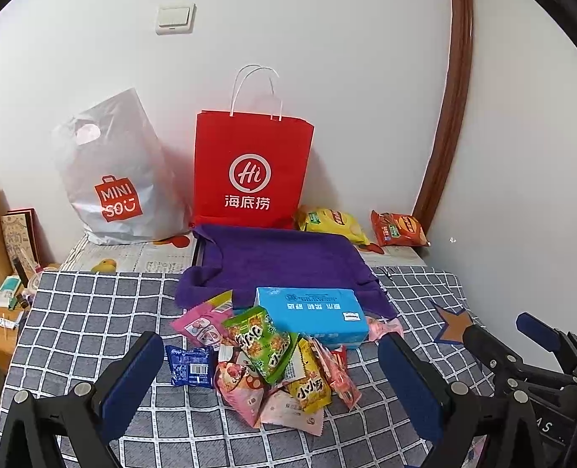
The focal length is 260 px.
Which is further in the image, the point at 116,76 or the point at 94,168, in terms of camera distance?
the point at 116,76

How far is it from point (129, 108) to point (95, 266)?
306 mm

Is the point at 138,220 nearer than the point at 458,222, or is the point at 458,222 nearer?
the point at 138,220

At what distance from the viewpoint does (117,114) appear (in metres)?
0.326

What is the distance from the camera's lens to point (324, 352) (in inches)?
11.09

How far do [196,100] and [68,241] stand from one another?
22.80 inches

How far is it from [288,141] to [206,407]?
0.469 metres

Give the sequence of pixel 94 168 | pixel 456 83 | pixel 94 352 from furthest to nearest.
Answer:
pixel 456 83, pixel 94 168, pixel 94 352

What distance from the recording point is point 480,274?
574 millimetres

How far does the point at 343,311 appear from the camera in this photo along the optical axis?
35.1 centimetres

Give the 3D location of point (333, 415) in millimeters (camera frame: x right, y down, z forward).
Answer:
(59, 219, 253)

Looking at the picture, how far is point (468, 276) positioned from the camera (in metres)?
0.614

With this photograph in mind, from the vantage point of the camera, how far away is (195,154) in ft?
1.538

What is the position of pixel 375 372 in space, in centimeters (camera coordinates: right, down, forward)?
(13.3, 20.1, 32.7)

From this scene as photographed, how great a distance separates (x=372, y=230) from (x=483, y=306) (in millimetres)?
413

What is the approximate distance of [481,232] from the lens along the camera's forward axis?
58.0cm

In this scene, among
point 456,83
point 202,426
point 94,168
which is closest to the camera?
point 202,426

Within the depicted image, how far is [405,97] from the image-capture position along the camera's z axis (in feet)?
2.047

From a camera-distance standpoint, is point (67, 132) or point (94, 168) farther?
point (94, 168)

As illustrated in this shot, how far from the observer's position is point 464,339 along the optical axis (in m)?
0.138

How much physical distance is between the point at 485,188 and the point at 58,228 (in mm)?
1264

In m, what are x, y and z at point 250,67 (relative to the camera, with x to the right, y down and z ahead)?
(-0.081, -0.400, 0.516)

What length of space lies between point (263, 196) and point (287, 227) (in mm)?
95
